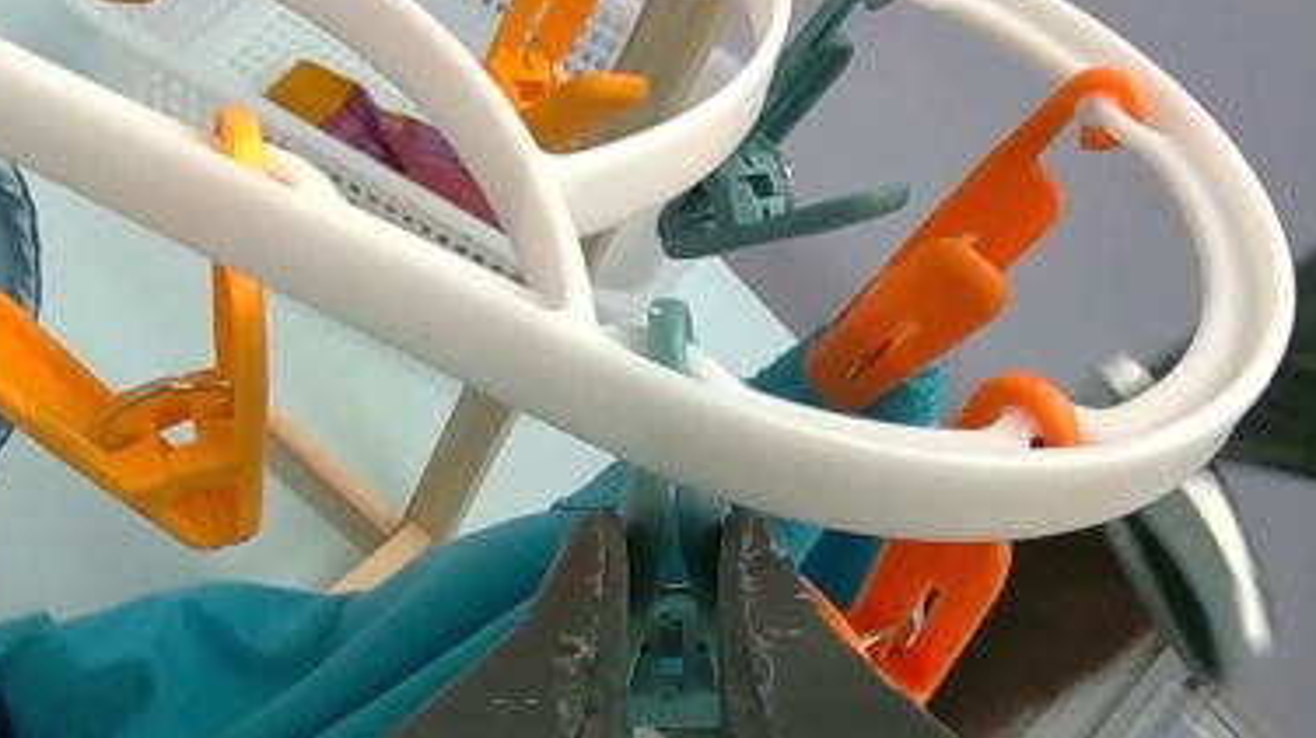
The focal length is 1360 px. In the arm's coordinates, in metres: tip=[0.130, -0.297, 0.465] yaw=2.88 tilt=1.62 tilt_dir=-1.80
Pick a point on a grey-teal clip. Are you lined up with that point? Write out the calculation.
Grey-teal clip: pixel (677, 606)
Where the gripper would land if it went straight down: (643, 554)
Gap right in the image ~ 0.002 m
Gap up in the image ~ -0.008 m
Image right, in the arm's axes = (cos(yaw), sin(yaw)) = (cos(2.88), sin(2.88)) = (-0.966, 0.259)
Image up, in the arm's axes = (-sin(yaw), cos(yaw)) = (-0.259, -0.966)
Move = gap right * image right + gap up * image up = 0.002 * (-0.966, 0.259) + (-0.008) * (-0.259, -0.966) = (0.000, 0.008) m
Goal = tip + move = (0.130, -0.297) + (0.000, 0.008) = (0.130, -0.289) m
Distance to move = sqrt(0.000**2 + 0.008**2) = 0.008 m
Lined up (within 0.02 m)? 0.008 < 0.02, so yes
